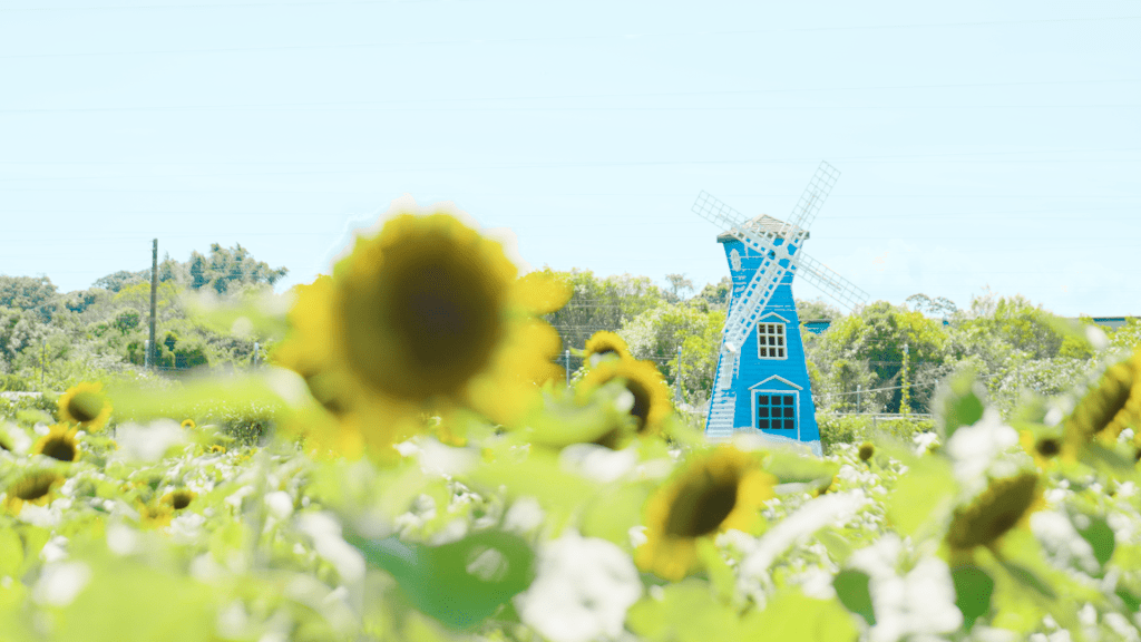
### What's the depth of the sunflower at pixel (421, 333) in this frame? Answer in a sentence.
Relative to the camera, the sunflower at pixel (421, 333) sits at a depth of 71.8 cm.

### Compute the depth of the spot at pixel (324, 293) in camera coordinates. Answer in a sentence.
From the viewpoint of this photo, the spot at pixel (324, 293) is 71.0 cm away.

### Is the camera more than 100 cm away from the sunflower brown center at pixel (426, 320)? Yes or no?
No.

